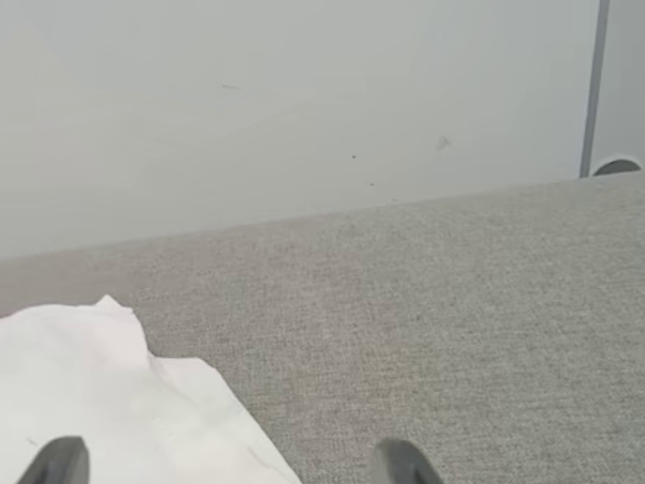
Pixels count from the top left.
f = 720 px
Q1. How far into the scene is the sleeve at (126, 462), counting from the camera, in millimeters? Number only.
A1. 168

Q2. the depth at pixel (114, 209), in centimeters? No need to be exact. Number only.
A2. 51

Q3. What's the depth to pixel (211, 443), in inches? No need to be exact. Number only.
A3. 7

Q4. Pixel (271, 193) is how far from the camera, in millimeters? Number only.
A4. 520

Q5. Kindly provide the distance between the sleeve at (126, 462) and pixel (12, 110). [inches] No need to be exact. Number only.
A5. 15

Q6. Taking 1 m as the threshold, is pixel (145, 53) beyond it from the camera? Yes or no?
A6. no

